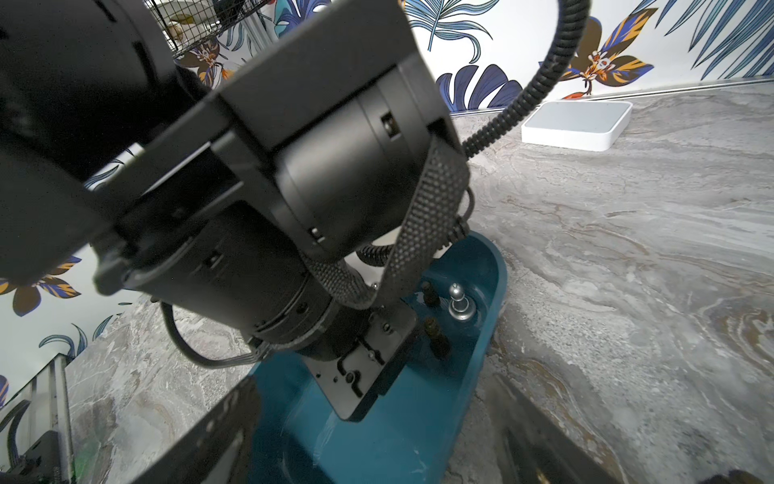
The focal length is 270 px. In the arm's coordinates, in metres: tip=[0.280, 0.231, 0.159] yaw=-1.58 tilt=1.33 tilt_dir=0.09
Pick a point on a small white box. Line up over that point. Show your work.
Small white box: pixel (581, 125)
Spot straight below the gripper: (434, 457)
Gap right in the picture ~ 0.232 m
Gap up in the picture ~ 0.309 m
Picture right, in the arm's axes = (cos(yaw), sin(yaw)) = (cos(-1.58), sin(-1.58)) = (-0.009, -1.000)
Picture up, in the arm's axes = (-sin(yaw), cos(yaw)) = (1.000, -0.009)
Move = gap right * picture right + gap up * picture up = 0.232 * (-0.009, -1.000) + 0.309 * (1.000, -0.009) = (0.307, -0.235) m
New position = tip + move = (0.280, 0.231) + (0.307, -0.235) = (0.587, -0.004) m
Length of the move = sqrt(0.307**2 + (-0.235)**2) = 0.387 m
Lined up to begin with (within 0.02 m)? 0.387 >= 0.02, so no
